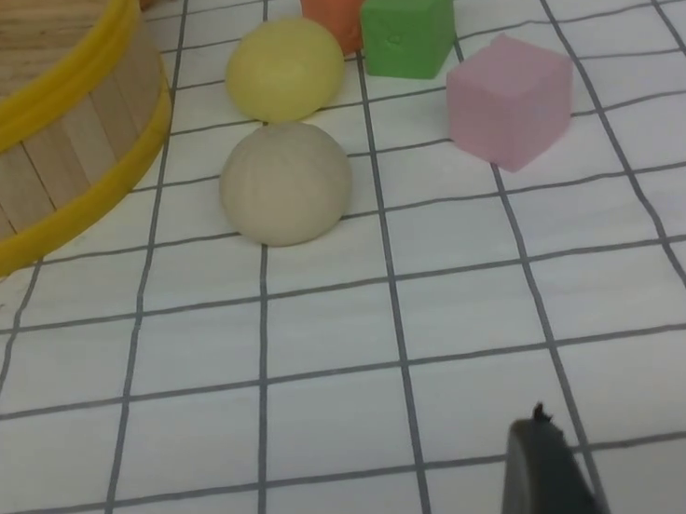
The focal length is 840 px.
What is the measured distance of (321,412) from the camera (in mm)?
268

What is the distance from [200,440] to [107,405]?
0.128 ft

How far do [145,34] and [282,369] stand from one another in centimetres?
18.3

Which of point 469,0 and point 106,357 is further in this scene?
point 469,0

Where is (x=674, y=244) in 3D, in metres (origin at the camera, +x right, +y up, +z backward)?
(0.114, 0.004, -0.299)

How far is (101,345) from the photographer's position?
303 mm

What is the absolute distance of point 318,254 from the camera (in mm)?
321

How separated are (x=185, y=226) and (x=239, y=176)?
41 millimetres

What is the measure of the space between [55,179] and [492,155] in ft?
0.572

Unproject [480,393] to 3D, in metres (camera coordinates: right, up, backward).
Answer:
(0.043, -0.043, -0.265)

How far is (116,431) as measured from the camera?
10.79 inches

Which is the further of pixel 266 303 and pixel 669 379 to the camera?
pixel 266 303

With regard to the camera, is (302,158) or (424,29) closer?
(302,158)

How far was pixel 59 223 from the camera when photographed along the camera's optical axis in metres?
0.342

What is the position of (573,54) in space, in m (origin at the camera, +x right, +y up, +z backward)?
(0.104, 0.091, -0.391)

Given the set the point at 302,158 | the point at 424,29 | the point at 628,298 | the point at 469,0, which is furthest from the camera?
the point at 469,0

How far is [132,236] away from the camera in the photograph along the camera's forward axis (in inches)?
13.61

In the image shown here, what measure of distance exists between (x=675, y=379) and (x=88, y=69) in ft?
0.778

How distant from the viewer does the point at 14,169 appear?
0.317 meters

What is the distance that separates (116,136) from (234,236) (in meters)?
0.070

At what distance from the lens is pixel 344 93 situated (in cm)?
39.8

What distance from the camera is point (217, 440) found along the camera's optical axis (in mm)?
266

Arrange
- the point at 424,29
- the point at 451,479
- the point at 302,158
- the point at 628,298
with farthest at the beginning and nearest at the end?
1. the point at 424,29
2. the point at 302,158
3. the point at 628,298
4. the point at 451,479
